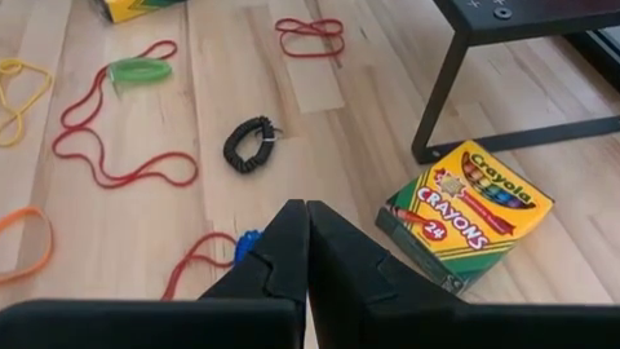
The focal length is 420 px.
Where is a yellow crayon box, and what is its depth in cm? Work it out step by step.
Location: (469, 213)
Endpoints: (424, 172), (505, 253)
Size in the image = √((505 − 424)² + (253 − 172)²) = 115 px
True size ≈ 7.3 cm
Depth = focal length × true size ÷ size in the image = 420 × 7.3 ÷ 115 = 26.7 cm
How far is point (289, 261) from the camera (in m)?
0.071
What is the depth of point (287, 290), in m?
0.061
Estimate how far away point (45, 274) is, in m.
0.293
